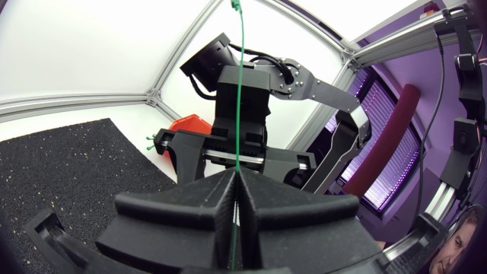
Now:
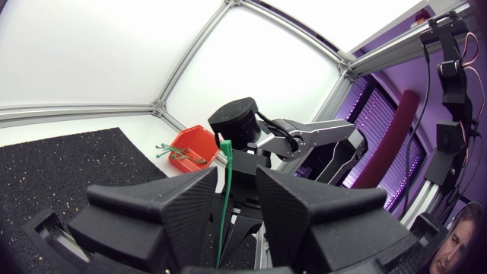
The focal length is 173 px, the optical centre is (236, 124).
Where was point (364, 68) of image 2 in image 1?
[369, 58]
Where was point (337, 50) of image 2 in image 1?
[340, 39]
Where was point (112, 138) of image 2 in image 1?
[101, 129]
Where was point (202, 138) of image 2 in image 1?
[198, 128]
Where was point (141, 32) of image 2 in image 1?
[134, 17]
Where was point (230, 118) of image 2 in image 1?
moved
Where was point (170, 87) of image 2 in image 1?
[165, 74]
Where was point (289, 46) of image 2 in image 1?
[290, 32]
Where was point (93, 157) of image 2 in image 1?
[80, 150]
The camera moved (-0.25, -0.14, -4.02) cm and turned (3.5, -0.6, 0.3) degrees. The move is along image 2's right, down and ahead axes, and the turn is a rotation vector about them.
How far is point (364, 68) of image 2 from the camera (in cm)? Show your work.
Same point in image 1: (369, 58)
Lens distortion: too large to triangulate
Depth ≈ 56.9 cm
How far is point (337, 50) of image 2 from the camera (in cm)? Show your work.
Same point in image 1: (340, 39)
Lens distortion: too large to triangulate
Depth ≈ 71.3 cm
